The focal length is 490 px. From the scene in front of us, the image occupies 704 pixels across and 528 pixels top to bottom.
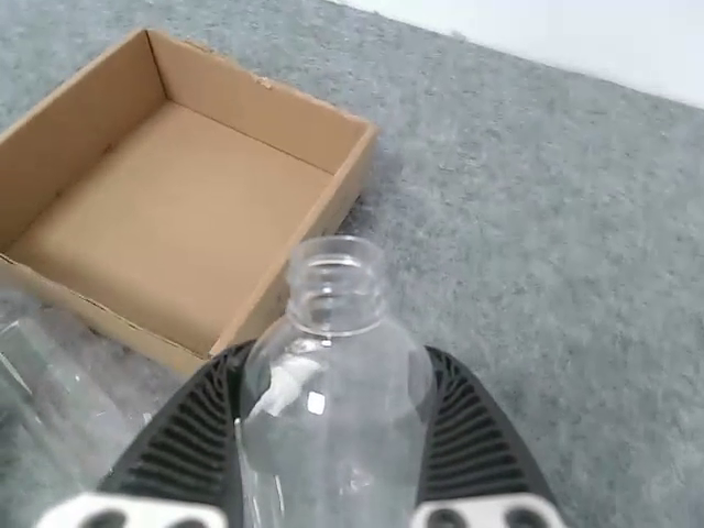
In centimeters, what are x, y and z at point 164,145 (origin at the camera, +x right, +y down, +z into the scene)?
(-14.7, -8.9, 37.0)

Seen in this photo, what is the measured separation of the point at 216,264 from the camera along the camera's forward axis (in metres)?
0.323

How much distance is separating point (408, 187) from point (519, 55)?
0.616 ft

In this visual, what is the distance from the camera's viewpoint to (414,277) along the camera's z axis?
1.129 feet

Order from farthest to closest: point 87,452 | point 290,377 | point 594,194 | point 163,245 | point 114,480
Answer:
point 594,194 → point 163,245 → point 87,452 → point 290,377 → point 114,480

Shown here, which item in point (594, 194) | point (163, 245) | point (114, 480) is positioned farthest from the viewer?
point (594, 194)

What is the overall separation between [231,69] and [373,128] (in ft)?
0.350

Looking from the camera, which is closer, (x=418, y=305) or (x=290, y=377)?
(x=290, y=377)

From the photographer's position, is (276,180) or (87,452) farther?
(276,180)

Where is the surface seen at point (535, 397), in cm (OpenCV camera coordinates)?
(10.7, 8.2, 30.9)

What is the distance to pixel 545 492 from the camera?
8.2cm

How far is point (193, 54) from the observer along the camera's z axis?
345 millimetres

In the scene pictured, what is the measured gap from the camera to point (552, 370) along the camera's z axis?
321 mm

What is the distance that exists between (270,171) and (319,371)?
10.99 inches

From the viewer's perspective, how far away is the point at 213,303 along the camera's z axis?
308 mm

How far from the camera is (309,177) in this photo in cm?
36.7

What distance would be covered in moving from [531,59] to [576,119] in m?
0.072

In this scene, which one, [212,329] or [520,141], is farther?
[520,141]

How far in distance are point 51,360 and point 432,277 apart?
0.774 feet

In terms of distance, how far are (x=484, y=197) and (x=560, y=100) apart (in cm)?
13.8

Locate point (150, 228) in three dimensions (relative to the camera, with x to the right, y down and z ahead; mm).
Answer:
(-141, -25, 331)

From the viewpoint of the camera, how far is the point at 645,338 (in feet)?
1.109

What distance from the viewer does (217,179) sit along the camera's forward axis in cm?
35.9
